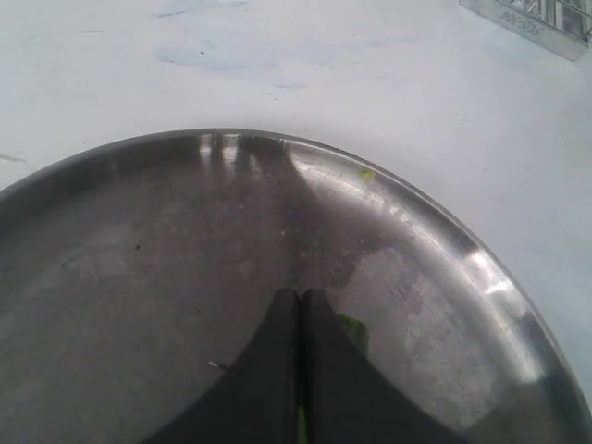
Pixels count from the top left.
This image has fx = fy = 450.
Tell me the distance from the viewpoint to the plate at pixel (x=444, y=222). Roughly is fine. 9 inches.
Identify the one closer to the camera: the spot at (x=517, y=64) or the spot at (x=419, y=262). The spot at (x=419, y=262).
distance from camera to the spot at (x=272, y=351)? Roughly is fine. 3 inches.
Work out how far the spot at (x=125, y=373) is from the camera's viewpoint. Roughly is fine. 6 inches.
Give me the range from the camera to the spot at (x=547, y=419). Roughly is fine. 7 inches.
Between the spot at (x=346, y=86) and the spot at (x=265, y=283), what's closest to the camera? The spot at (x=265, y=283).
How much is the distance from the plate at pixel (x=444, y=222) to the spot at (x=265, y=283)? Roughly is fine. 4 inches.
